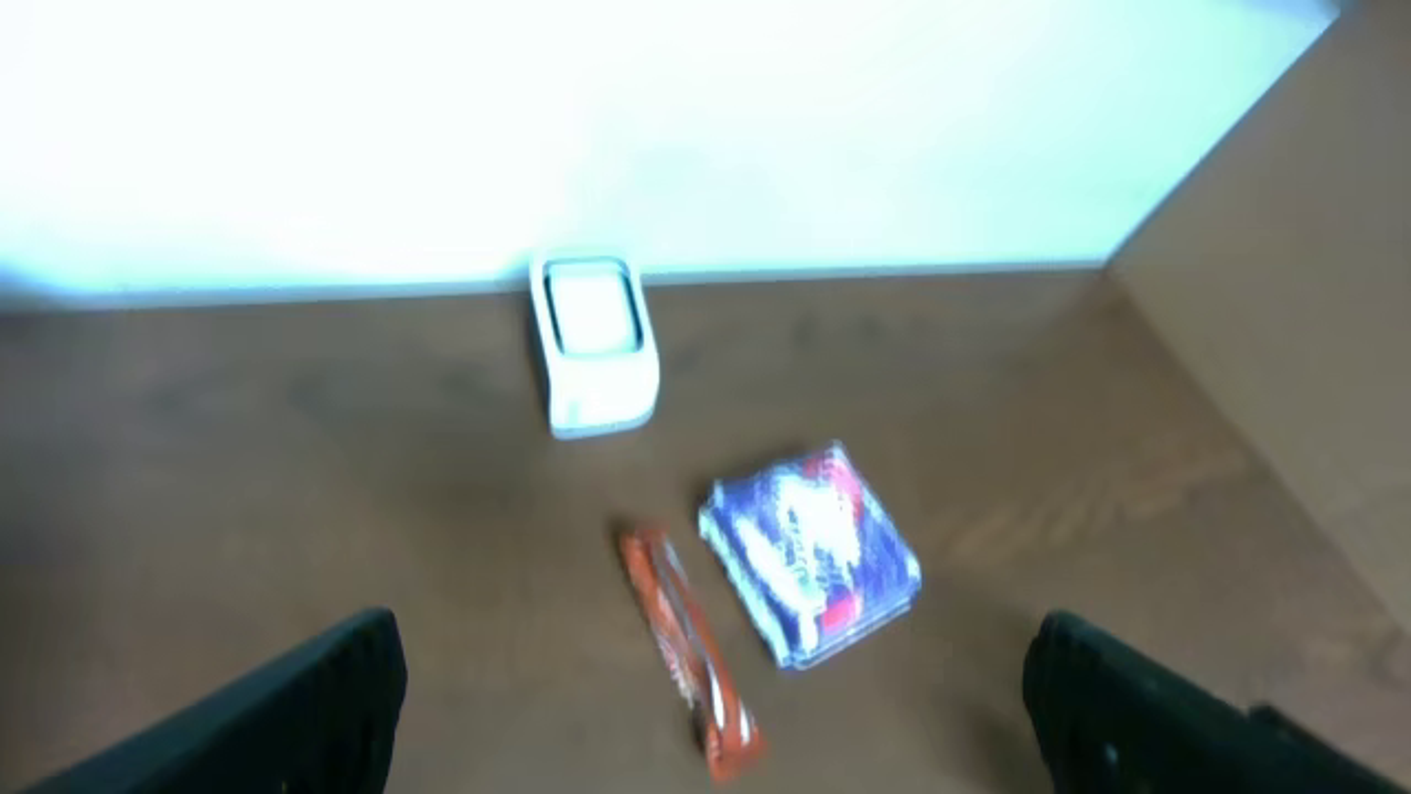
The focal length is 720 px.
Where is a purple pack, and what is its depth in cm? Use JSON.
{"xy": [805, 541], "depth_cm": 51.2}
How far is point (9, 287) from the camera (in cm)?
49.9
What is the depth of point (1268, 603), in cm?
70.1
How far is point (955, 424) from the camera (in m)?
0.71
